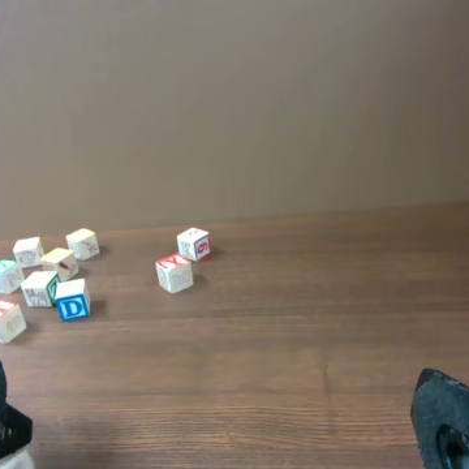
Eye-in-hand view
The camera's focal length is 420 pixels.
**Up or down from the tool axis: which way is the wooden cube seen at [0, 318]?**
Down.

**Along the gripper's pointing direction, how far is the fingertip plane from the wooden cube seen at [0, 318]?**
0.268 m.

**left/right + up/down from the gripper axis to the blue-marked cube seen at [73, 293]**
Left 0.143 m, down 0.167 m.

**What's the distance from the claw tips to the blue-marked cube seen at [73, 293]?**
0.371 m.

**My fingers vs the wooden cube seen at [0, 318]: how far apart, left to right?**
Left 0.208 m.

